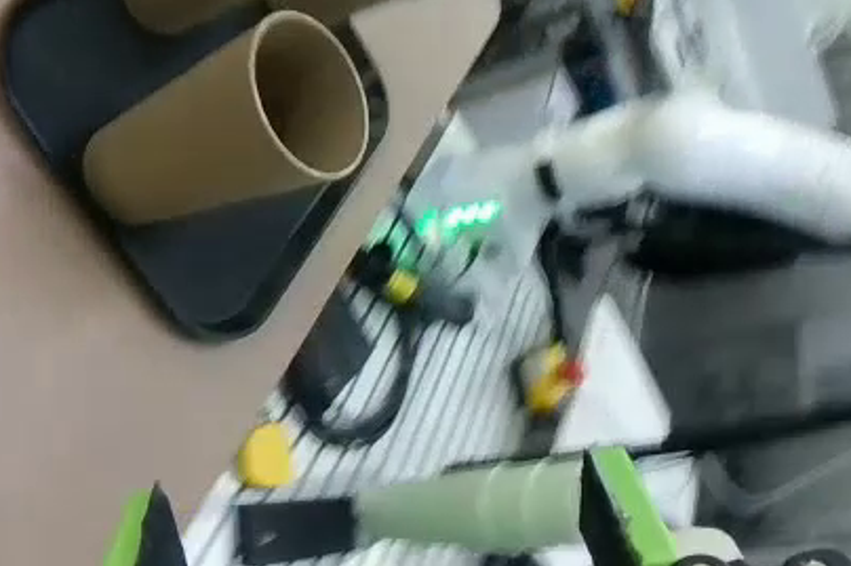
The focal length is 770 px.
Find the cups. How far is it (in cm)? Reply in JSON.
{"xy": [232, 120], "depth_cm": 34.5}
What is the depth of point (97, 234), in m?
0.428
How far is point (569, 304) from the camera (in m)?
1.245
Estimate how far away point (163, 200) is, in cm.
40.8
